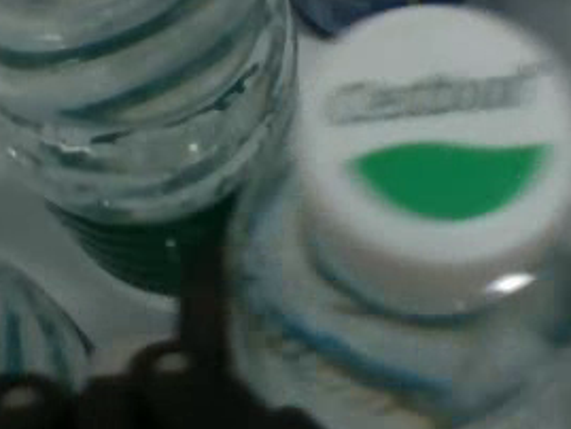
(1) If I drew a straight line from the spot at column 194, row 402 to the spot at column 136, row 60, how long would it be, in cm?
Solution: The distance is about 7.7 cm.
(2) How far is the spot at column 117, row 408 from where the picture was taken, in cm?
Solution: Approximately 14.2 cm.
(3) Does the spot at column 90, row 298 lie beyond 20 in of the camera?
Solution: no
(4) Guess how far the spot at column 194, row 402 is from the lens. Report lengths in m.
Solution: I'd say 0.137 m.
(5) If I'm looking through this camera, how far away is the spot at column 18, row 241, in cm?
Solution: It's roughly 33.4 cm from the lens.
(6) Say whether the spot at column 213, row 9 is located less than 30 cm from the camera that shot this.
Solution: yes
